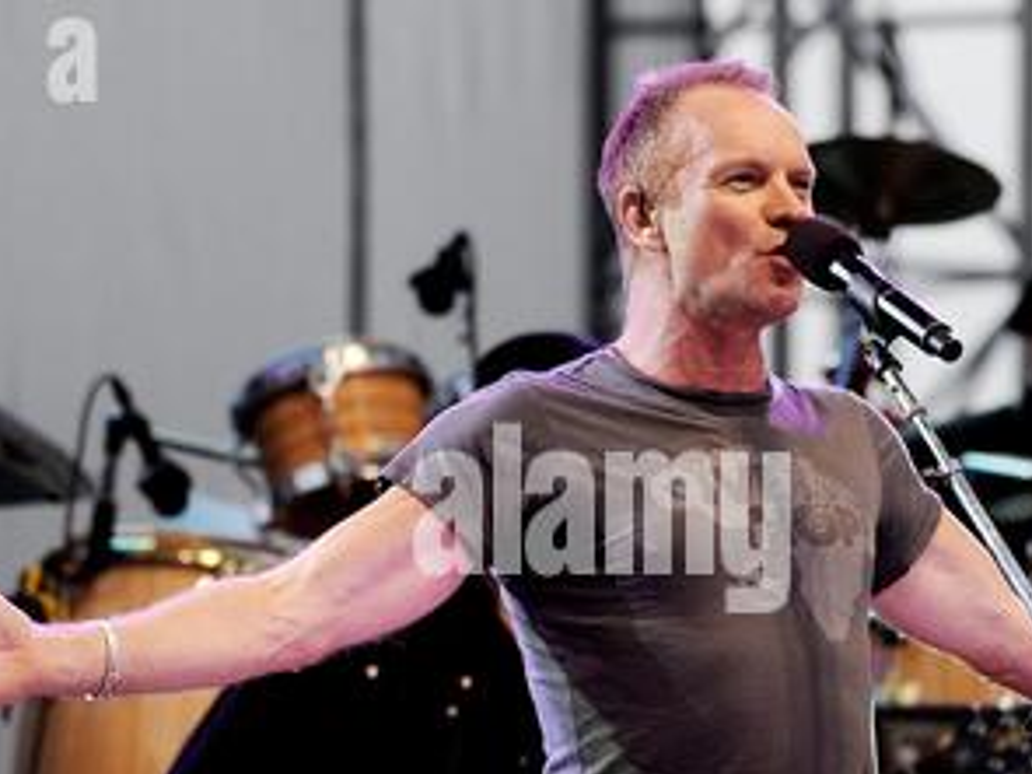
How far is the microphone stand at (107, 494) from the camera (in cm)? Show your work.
Edges: (116, 415), (92, 574)
Real span across the view: about 34.4 cm
Apparent span = sqrt((116 - 92)^2 + (574 - 415)^2) = 161 px
Focal length: about 5760 px
Depth = focal length * real span / apparent span = 5760 * 34.4 / 161 = 1230.7 cm
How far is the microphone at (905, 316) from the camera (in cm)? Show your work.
Edges: (791, 219), (944, 361)
Real span across the view: about 23.5 cm
Apparent span = sqrt((944 - 791)^2 + (361 - 219)^2) = 209 px
Depth = focal length * real span / apparent span = 5760 * 23.5 / 209 = 647.7 cm
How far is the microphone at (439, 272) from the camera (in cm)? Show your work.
Edges: (416, 302), (473, 246)
Real span across the view: about 17.7 cm
Apparent span = sqrt((473 - 416)^2 + (302 - 246)^2) = 80 px
Depth = focal length * real span / apparent span = 5760 * 17.7 / 80 = 1274.4 cm
